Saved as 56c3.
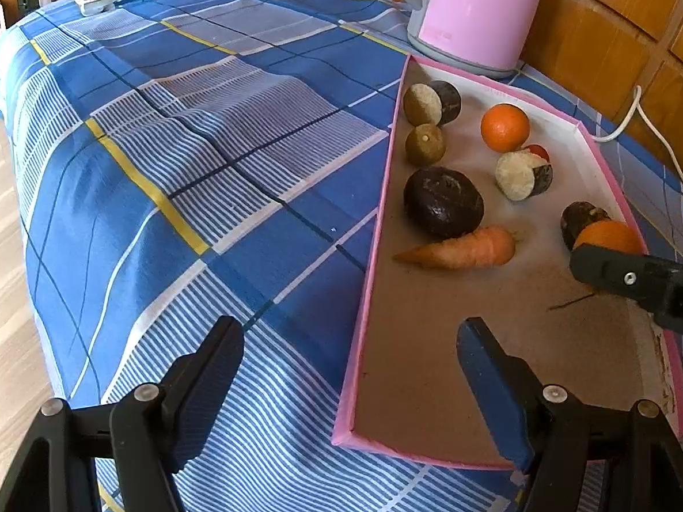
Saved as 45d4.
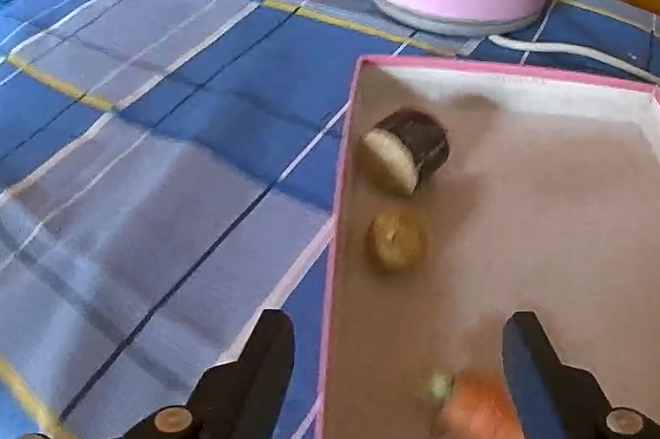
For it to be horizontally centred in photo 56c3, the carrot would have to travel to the left.
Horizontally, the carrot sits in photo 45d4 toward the right.
